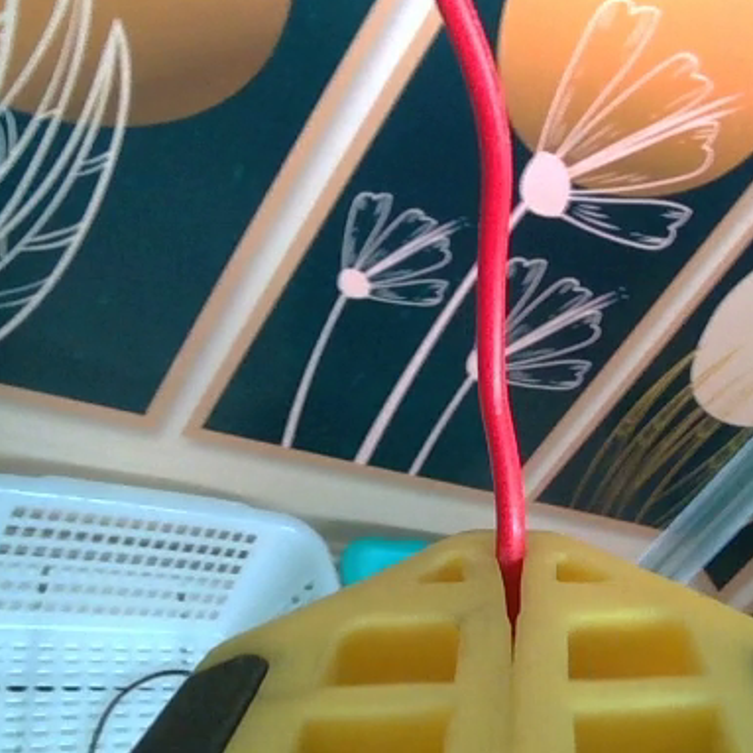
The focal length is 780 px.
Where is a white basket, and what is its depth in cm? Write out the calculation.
Location: (50, 590)
Edges: (101, 484), (101, 716)
Span in the image = 716 - 484 = 232 px
Physical span ~ 14.9 cm
Depth = focal length * physical span / span in the image = 780 * 14.9 / 232 = 50.1 cm
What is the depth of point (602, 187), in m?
0.600
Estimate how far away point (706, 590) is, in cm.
89.1
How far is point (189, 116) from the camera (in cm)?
46.9
